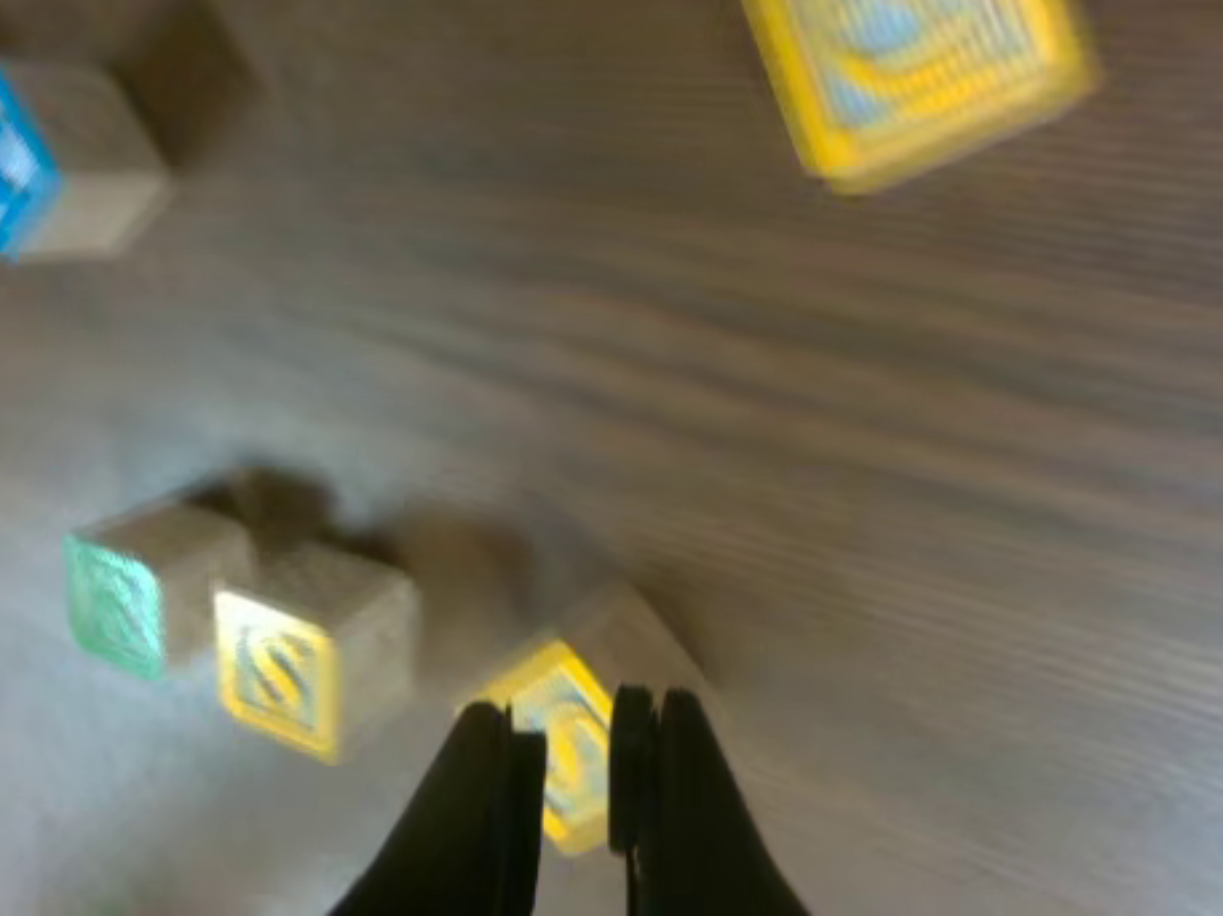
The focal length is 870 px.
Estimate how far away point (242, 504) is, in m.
0.218
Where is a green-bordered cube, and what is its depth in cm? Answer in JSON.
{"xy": [148, 558], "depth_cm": 19.7}
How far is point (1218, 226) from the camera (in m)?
0.120
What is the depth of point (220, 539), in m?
0.212
